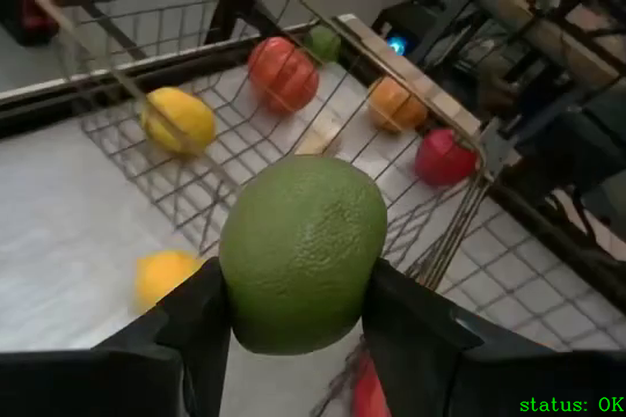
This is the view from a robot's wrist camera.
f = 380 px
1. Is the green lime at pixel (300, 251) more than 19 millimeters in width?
Yes.
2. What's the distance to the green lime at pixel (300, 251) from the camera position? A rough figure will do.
84 millimeters.
